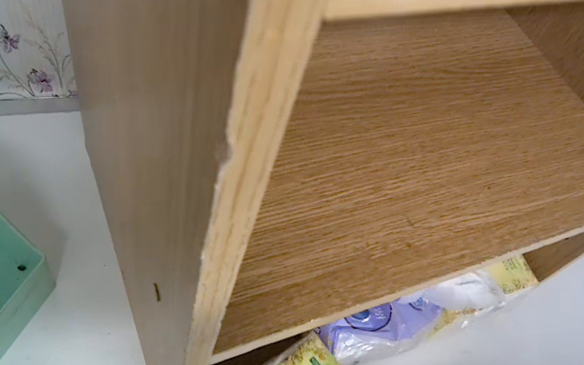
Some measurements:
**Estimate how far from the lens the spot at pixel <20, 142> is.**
roughly 0.415 meters

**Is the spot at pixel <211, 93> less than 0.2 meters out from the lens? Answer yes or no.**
yes

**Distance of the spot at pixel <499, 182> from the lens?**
roughly 0.276 meters

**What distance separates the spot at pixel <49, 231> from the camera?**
roughly 0.369 meters

